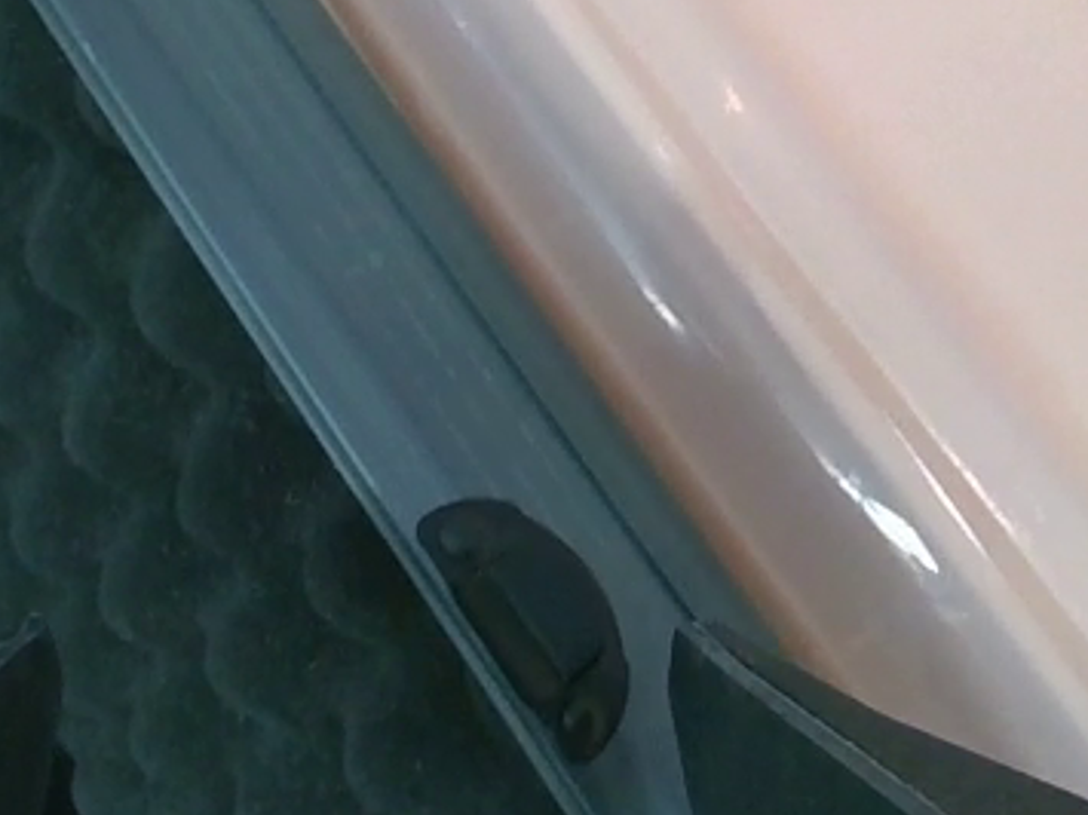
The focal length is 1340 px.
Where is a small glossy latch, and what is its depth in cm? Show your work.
Position in the image: (528, 592)
Edges: (465, 501), (617, 728)
Size in the image = √((617 - 465)² + (728 - 501)²) = 273 px
True size ≈ 3.2 cm
Distance from the camera = focal length · true size / size in the image = 1340 · 3.2 / 273 = 15.7 cm
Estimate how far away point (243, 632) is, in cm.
23.0
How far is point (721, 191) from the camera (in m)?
0.180
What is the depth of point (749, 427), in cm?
17.9
